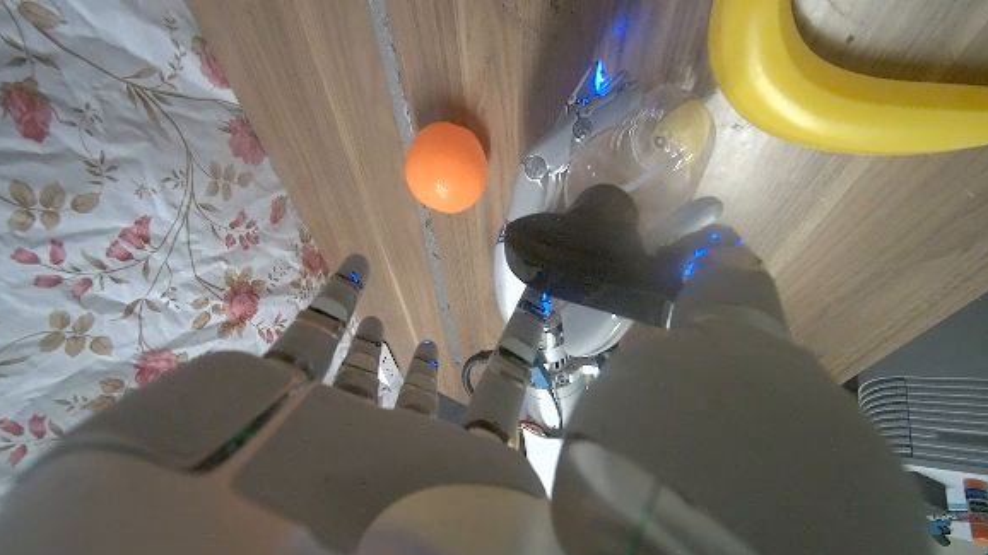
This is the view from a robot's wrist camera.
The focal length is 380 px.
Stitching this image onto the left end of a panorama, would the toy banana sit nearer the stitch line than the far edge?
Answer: yes
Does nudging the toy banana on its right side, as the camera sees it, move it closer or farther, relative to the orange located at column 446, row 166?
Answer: closer
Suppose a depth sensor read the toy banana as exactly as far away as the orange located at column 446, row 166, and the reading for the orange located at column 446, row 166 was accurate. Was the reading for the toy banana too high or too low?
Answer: too high
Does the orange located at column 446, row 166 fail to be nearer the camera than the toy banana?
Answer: yes
